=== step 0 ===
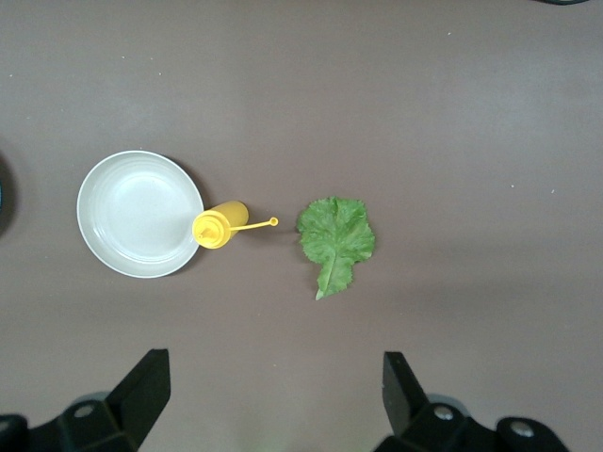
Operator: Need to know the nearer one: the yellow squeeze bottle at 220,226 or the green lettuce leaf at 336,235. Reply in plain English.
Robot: The yellow squeeze bottle at 220,226 and the green lettuce leaf at 336,235 differ in depth, and the closer of them is the yellow squeeze bottle.
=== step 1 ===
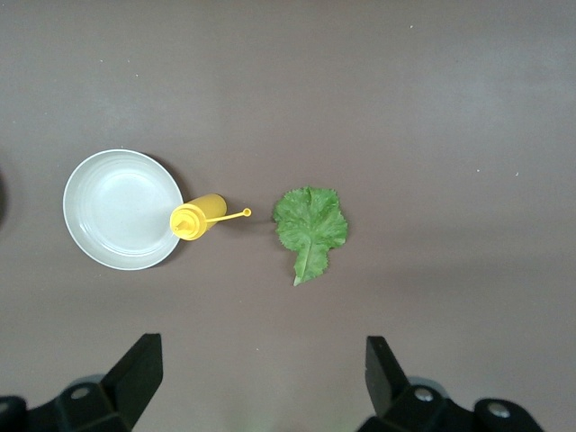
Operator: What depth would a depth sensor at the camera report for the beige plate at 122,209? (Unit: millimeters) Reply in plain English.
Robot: The distance between the camera and the beige plate at 122,209 comes out to 581 mm.
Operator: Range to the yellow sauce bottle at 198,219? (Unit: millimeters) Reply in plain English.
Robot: The distance between the lens and the yellow sauce bottle at 198,219 is 430 mm.
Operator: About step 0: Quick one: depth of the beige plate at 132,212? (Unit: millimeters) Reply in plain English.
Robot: The distance between the camera and the beige plate at 132,212 comes out to 579 mm.
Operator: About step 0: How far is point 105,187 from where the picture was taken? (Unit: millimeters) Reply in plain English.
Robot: The depth of point 105,187 is 567 mm.
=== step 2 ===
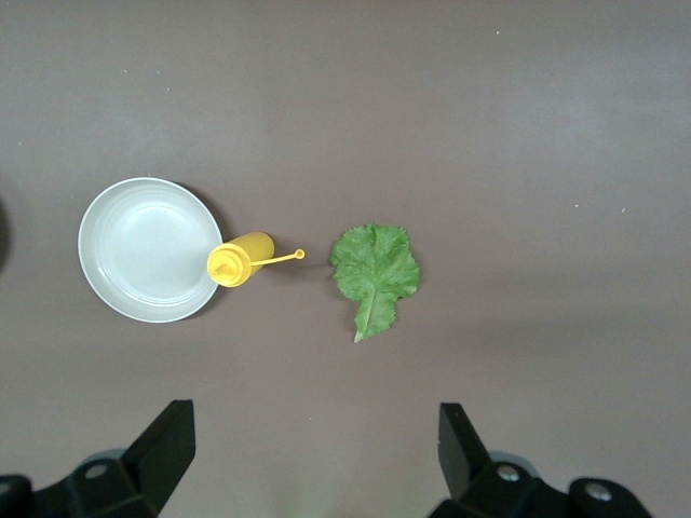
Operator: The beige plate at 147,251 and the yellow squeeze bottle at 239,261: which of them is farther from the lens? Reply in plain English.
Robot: Ranking the beige plate at 147,251 and the yellow squeeze bottle at 239,261 by depth, the farther comes out as the beige plate.
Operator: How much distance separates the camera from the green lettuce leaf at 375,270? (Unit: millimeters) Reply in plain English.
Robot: The green lettuce leaf at 375,270 has a depth from the camera of 571 mm.
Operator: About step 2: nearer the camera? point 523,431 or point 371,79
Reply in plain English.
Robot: The nearer to the camera, of point 523,431 and point 371,79, is point 371,79.
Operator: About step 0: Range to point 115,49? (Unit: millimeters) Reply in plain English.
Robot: Relative to the camera, point 115,49 sits at a depth of 540 mm.
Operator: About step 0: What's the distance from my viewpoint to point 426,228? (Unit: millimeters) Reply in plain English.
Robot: The distance between the lens and point 426,228 is 582 mm.
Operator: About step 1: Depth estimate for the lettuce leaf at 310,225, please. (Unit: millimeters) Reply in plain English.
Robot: The distance between the camera and the lettuce leaf at 310,225 comes out to 570 mm.
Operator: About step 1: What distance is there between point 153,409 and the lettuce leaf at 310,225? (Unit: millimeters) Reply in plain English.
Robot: The Euclidean distance from point 153,409 to the lettuce leaf at 310,225 measures 465 mm.
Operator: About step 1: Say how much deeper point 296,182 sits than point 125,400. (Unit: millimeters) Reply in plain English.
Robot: Point 296,182 is farther from the camera than point 125,400 by 458 mm.
